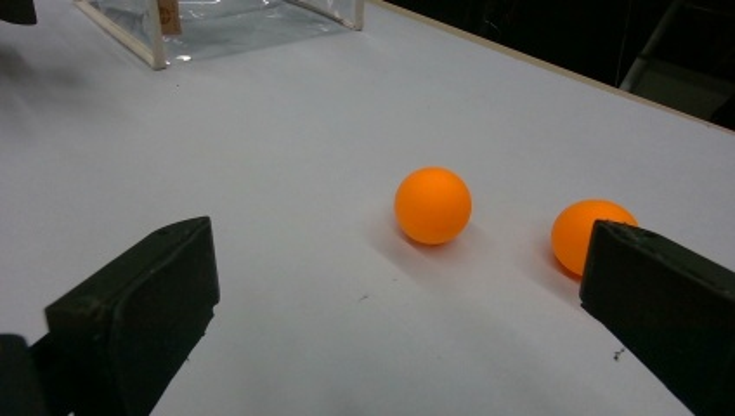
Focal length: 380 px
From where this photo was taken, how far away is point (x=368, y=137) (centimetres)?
28.2 centimetres
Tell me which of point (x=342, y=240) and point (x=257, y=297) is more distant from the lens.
point (x=342, y=240)
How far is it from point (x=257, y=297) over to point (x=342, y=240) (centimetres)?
5.4 centimetres
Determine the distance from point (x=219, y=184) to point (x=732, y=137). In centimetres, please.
45.2 centimetres
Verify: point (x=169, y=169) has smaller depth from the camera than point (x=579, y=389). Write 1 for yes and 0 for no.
0
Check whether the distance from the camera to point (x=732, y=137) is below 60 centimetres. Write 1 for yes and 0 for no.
1
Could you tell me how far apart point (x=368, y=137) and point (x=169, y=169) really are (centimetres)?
13.6 centimetres
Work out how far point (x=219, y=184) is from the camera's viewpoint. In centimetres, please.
22.5 centimetres
